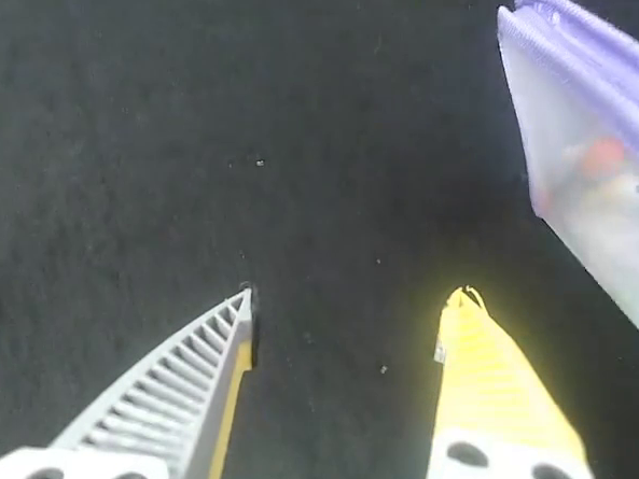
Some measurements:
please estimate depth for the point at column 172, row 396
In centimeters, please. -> 9.2 cm.
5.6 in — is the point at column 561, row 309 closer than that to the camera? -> No.
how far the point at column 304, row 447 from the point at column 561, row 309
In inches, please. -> 5.9 in.
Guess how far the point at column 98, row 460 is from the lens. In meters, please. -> 0.072 m.
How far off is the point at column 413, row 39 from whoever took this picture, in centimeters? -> 30.2 cm.
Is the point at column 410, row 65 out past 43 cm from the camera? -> No.
